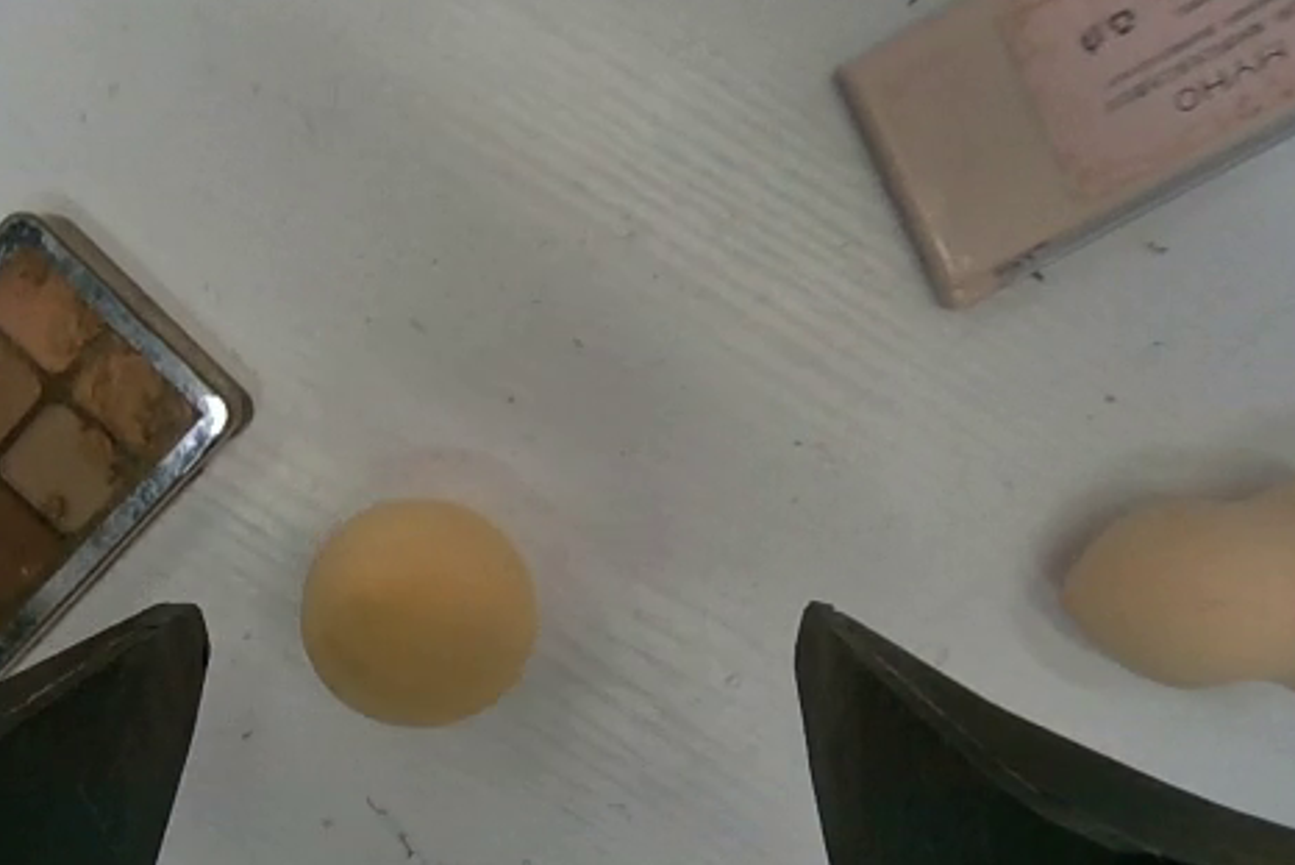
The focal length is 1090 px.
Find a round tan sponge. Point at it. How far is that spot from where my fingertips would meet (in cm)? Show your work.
Where the fingertips would meet: pixel (496, 630), depth ≈ 14.9 cm
Round tan sponge: pixel (418, 613), depth ≈ 17.5 cm
Ahead = object depth − fingertip depth = 17.5 − 14.9 = 2.6 cm
Right of the fingertips ≈ -1.4 cm
Down from the fingertips ≈ 0.0 cm
Straight-line distance = √(ahead² + right² + down²) = √(2.6² + (-1.4)² + 0.0²) = 3.0 cm
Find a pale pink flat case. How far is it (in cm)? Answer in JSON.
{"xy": [1140, 51], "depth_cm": 17.7}
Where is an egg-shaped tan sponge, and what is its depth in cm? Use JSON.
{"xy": [1279, 585], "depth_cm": 17.5}
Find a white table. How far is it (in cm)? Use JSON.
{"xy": [571, 159], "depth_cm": 19.0}
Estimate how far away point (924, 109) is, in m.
0.181
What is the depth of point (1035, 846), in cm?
7.8
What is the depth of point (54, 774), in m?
0.104
